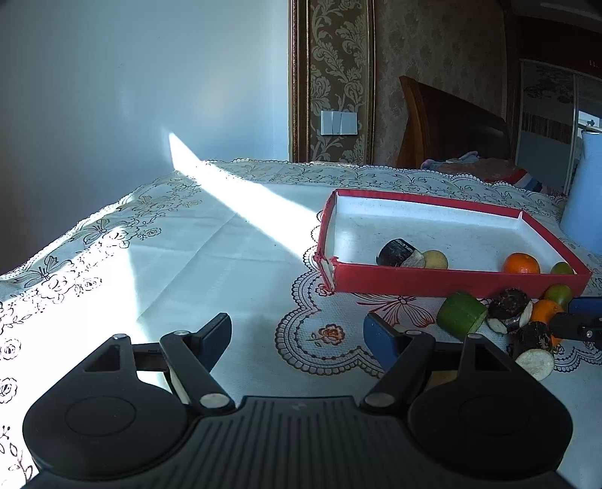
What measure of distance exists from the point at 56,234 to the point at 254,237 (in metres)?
0.767

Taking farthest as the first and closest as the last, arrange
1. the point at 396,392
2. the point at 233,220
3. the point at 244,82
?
the point at 244,82 → the point at 233,220 → the point at 396,392

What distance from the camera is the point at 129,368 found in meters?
0.066

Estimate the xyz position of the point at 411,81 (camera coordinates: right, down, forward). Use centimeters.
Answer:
(53.4, -79.5, 107.1)

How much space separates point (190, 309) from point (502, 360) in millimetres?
207

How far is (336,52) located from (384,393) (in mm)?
1061

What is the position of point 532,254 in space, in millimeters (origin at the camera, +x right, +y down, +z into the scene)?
(322, 5, 284)

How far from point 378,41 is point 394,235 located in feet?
3.598

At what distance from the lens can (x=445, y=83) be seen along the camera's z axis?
128.3 cm

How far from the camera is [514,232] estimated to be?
0.338 meters

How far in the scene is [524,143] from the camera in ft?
7.957

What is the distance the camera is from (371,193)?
14.51 inches

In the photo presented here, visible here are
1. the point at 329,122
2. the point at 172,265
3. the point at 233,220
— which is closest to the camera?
the point at 172,265

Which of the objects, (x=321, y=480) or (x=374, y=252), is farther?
(x=374, y=252)

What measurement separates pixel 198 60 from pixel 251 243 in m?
0.708

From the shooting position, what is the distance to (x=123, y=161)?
0.683 metres

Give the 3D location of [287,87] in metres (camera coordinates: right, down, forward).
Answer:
(-0.032, -0.516, 0.783)

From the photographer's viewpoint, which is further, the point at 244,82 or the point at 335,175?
the point at 244,82

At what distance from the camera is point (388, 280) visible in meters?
0.214

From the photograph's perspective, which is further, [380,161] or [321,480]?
[380,161]

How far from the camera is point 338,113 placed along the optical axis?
921 mm

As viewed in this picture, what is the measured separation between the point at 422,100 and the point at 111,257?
4.422ft

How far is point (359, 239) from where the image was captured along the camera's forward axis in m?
0.319
